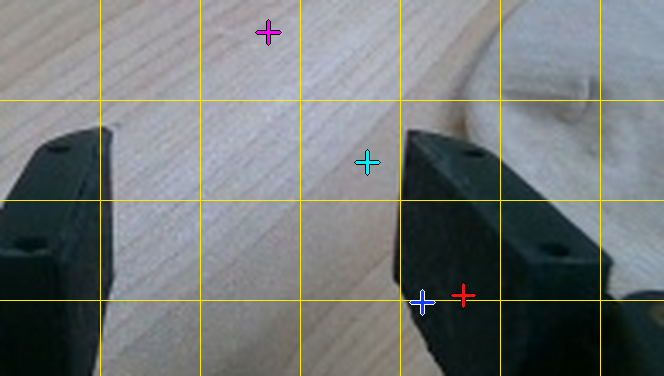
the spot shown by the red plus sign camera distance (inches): 3.5
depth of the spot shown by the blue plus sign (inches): 4.0
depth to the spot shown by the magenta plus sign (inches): 7.0
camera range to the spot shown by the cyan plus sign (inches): 6.5
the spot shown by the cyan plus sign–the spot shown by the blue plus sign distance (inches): 2.6
